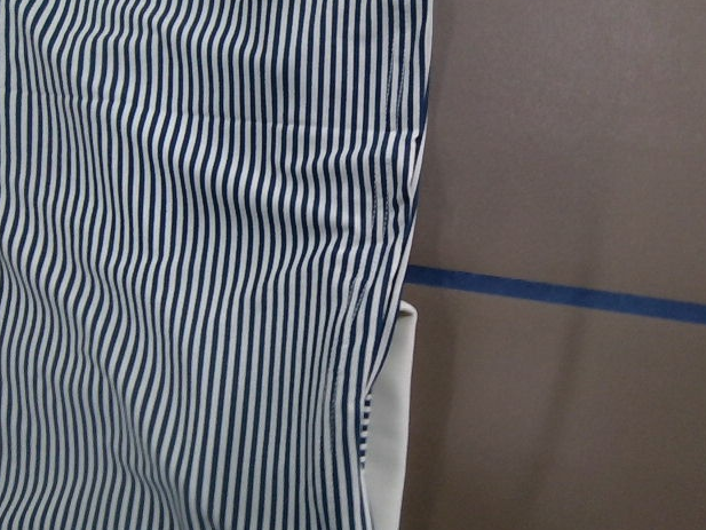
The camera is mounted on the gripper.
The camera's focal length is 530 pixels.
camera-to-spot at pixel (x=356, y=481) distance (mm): 264
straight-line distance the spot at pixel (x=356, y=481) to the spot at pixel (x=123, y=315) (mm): 153
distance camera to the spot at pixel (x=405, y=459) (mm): 268
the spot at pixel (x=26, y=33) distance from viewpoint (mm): 298
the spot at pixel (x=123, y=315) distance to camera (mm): 291
